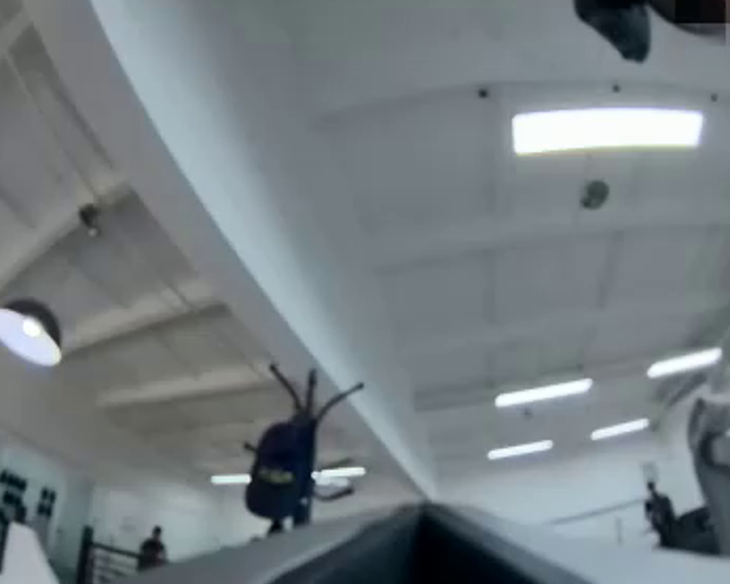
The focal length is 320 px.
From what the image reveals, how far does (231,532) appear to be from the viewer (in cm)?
554.4

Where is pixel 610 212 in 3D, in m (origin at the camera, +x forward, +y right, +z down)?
(2.548, 2.309, -0.860)

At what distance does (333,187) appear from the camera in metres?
2.408

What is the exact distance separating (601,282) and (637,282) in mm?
542

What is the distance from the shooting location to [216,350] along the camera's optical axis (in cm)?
414.9

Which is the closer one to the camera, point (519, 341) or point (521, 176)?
point (521, 176)

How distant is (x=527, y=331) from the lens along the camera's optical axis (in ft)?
11.799

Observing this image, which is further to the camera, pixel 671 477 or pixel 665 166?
pixel 671 477

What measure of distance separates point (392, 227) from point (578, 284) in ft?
7.362

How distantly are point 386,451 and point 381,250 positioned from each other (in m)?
1.878

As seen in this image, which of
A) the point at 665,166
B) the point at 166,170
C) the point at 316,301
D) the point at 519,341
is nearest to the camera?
the point at 166,170

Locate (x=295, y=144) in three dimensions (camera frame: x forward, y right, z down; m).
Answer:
(1.879, -0.423, -0.876)

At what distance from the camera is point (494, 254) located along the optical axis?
3.002m

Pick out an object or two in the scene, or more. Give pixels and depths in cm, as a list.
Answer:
- distant coat rack [290,447]: 68.1 cm

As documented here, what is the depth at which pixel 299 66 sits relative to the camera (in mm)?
1881

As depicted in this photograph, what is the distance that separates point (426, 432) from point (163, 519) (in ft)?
18.338

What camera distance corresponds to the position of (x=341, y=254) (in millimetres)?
2394

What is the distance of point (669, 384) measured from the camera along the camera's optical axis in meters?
4.184
